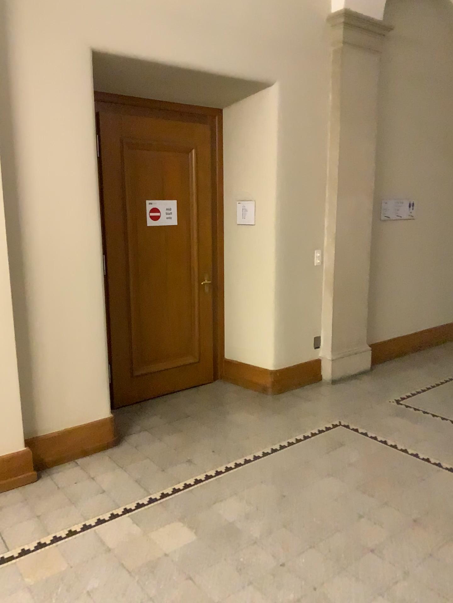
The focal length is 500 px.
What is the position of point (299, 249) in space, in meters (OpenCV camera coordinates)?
(0.67, -0.41, 4.55)

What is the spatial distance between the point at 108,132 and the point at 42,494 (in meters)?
2.60

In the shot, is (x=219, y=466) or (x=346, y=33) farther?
(x=346, y=33)

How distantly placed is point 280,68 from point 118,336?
2.57 m

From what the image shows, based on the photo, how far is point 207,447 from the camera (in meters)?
3.52

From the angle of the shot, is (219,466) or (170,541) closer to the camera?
(170,541)

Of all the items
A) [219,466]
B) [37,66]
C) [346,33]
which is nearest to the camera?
[37,66]

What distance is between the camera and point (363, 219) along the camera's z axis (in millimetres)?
4812

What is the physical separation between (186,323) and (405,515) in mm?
2488

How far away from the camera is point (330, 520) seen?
8.79ft

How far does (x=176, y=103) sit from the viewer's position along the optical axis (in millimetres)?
4164

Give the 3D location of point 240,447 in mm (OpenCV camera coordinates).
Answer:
(106, 1077, 3520)

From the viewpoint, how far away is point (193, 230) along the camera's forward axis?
4484mm

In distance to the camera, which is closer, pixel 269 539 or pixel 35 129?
pixel 269 539

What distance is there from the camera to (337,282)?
467 cm

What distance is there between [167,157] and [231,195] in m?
0.69

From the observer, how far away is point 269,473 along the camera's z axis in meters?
3.17

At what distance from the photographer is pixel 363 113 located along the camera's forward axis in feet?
15.2

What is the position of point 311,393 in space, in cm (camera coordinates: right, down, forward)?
(78, 90, 456)

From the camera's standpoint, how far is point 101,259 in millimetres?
3422

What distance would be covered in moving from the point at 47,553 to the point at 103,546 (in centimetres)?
27

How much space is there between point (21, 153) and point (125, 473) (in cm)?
206

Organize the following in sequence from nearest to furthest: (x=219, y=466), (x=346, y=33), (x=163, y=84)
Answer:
(x=219, y=466)
(x=163, y=84)
(x=346, y=33)
